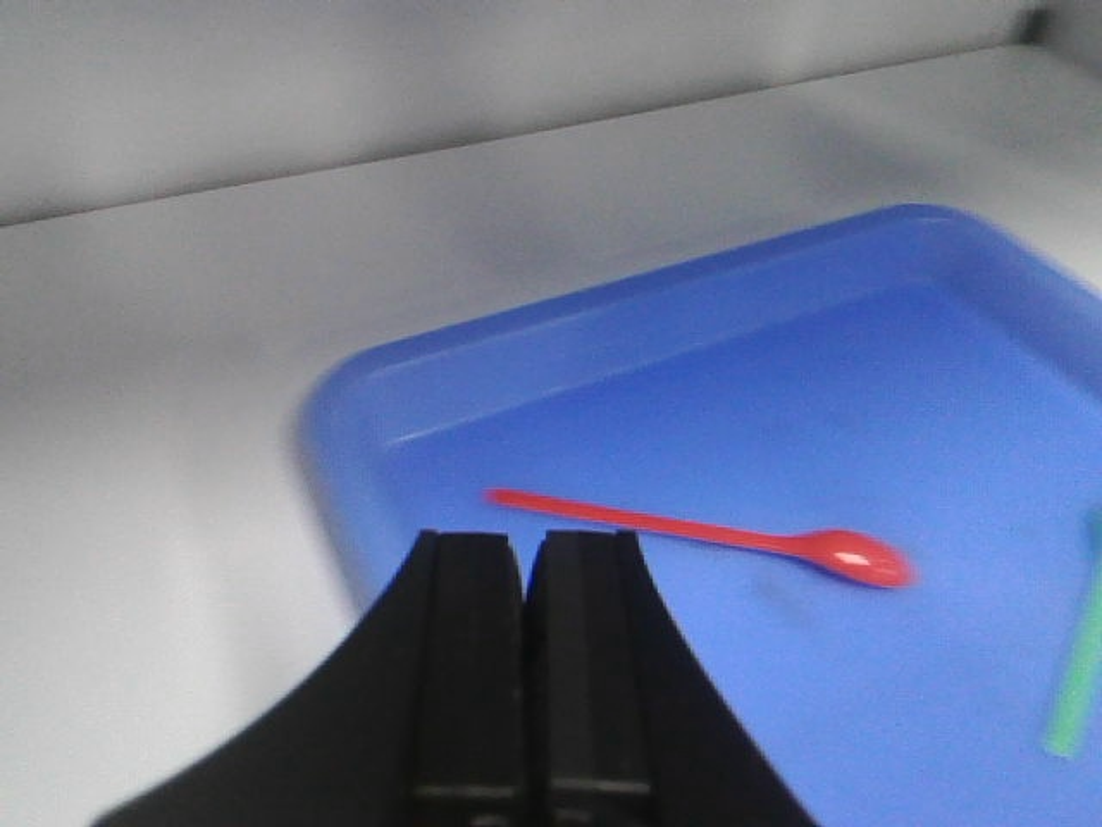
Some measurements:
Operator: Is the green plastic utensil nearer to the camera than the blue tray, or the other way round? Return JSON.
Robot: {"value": "green plastic utensil"}
